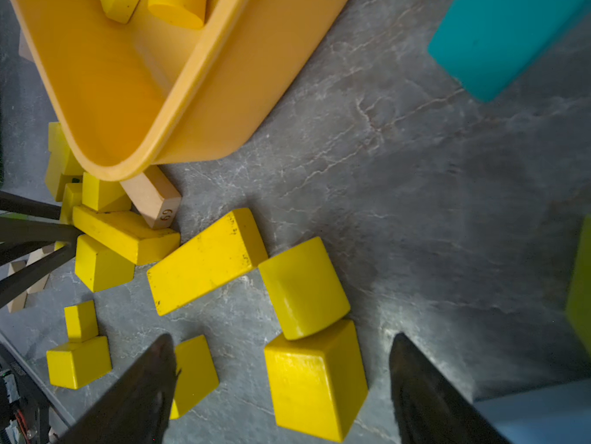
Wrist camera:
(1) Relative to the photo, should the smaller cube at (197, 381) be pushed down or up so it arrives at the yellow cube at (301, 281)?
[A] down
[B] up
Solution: [B] up
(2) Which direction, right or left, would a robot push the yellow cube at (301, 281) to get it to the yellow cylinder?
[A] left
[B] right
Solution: [A] left
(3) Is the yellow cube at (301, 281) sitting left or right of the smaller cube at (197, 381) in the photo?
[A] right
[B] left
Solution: [A] right
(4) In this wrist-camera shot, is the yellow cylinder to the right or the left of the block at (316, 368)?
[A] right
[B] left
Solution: [B] left
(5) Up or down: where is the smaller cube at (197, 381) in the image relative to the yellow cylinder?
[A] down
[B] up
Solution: [A] down
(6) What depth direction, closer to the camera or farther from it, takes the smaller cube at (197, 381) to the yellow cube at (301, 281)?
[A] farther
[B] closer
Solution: [B] closer
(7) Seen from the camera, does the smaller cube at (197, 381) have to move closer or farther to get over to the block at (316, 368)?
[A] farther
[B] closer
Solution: [B] closer
